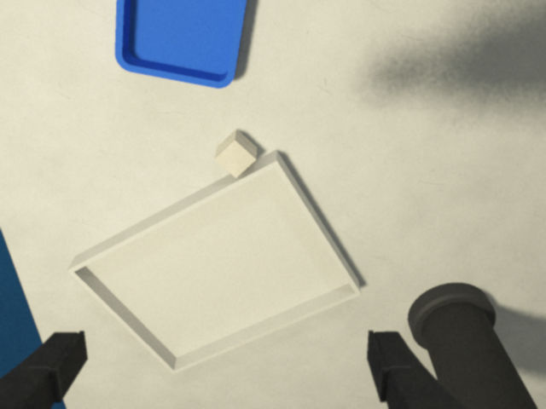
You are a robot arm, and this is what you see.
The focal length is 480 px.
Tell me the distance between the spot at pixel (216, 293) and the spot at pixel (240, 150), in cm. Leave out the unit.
17.8
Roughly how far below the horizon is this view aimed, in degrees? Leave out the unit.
59
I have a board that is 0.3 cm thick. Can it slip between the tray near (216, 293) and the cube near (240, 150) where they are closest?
Yep
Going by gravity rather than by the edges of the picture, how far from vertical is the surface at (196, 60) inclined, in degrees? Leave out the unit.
90
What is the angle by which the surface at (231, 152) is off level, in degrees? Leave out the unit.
1
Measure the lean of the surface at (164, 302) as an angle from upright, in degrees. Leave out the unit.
90
